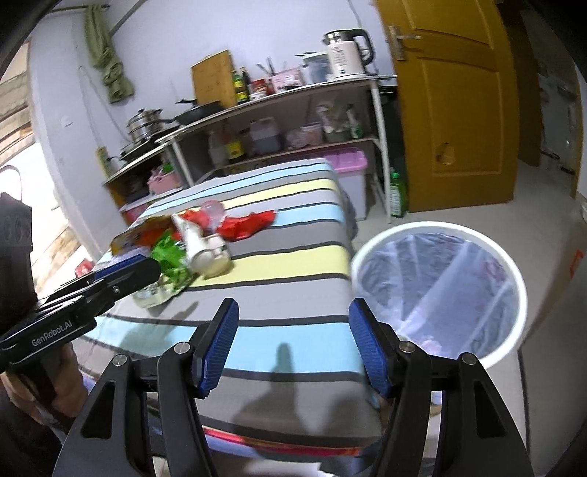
How far from the camera would you say the spot at (364,98) is? (in inches) Return JSON.
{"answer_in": 41.6}
Say how much deeper the spot at (376,172) sits than the spot at (454,364). (in inches) Return JSON.
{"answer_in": 50.0}
What's the range from the camera to the spot at (218,82)? (in inches) Return JSON.
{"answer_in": 42.0}
is the spot at (427,237) closer than 20 inches to the camera
Return JSON.
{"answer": true}
How far from the spot at (427,237) is the spot at (388,361)? (in inches) Return JSON.
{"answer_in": 12.0}
